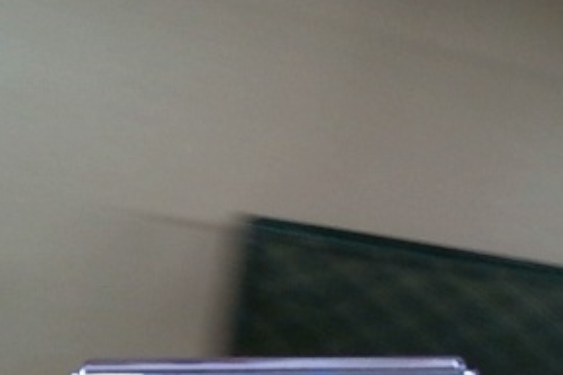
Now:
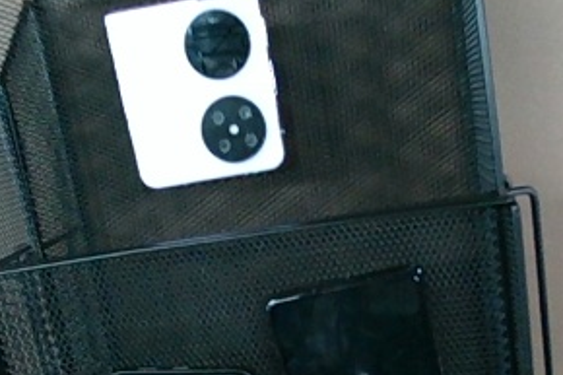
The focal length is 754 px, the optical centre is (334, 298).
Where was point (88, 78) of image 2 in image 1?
[271, 323]
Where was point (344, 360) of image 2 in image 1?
out of view
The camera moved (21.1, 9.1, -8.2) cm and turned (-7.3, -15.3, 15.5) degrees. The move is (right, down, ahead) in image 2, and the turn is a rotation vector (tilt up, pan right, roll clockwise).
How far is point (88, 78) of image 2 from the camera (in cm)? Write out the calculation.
In image 1: (271, 323)
Lens distortion: small
With the camera's turn undone = (271, 323) rotated by (7.3, 15.3, -15.5) degrees = (468, 216)
Disparity in x = 468 - 88 = 380 px
Pixels from centre = 468 - 334 = 134 px
Depth = (focal length * move right - pixels from centre * move ahead) / disparity = (754 * 21.1 - 134 * (-8.2)) / 380 = (15909.4 - (-1098.8)) / 380 = 17008.2 / 380 = 44.8 cm
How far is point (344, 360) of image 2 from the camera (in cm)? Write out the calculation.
In image 1: out of view, so can't triangulate
Estimated depth ≈ 33.3 cm
